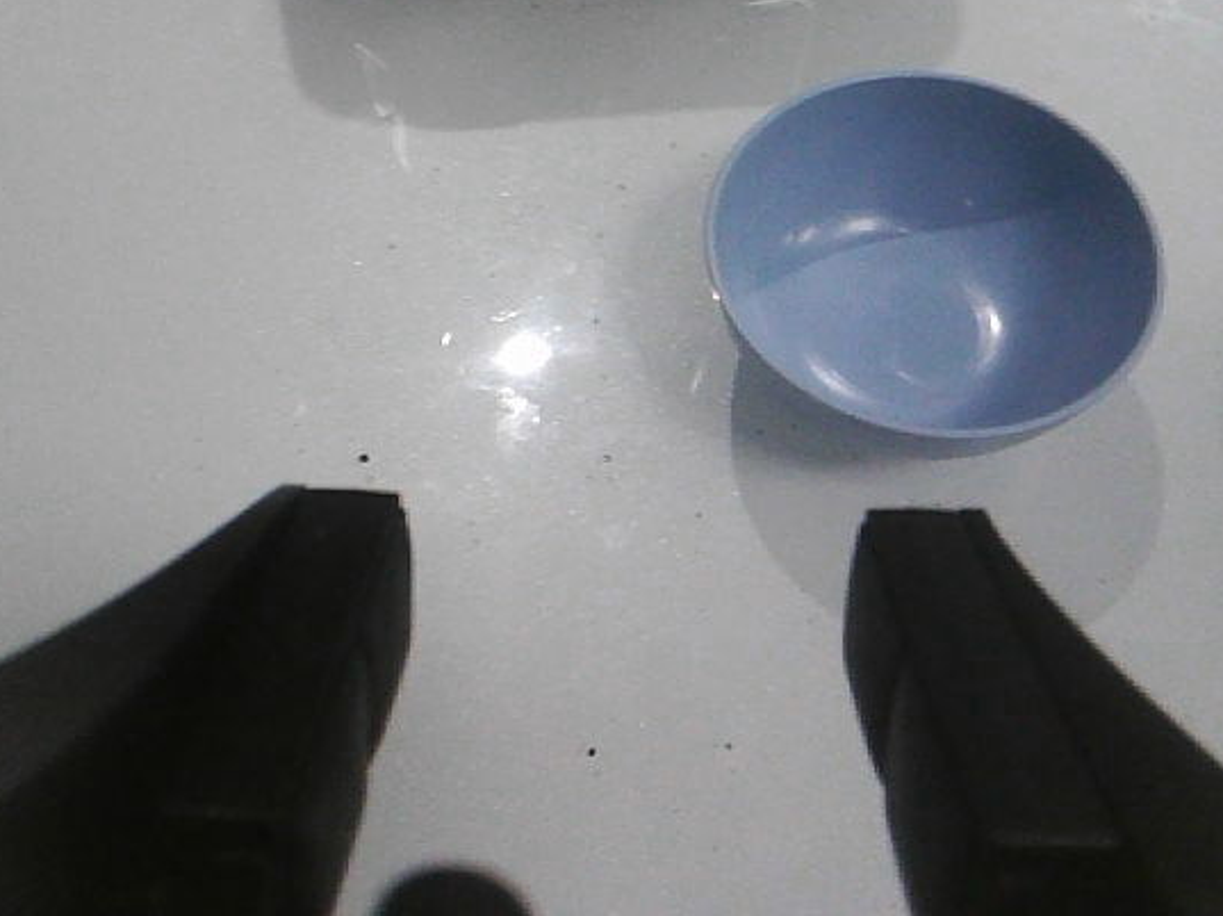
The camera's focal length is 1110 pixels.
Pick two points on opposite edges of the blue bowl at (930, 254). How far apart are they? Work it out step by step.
Real size ≈ 13.1 cm
Edge pixels: (732, 155), (1136, 357)
Size in pixels = √((1136 - 732)² + (357 - 155)²) = 452 px
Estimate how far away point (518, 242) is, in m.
0.403
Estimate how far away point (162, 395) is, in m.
0.372
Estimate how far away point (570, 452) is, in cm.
35.9
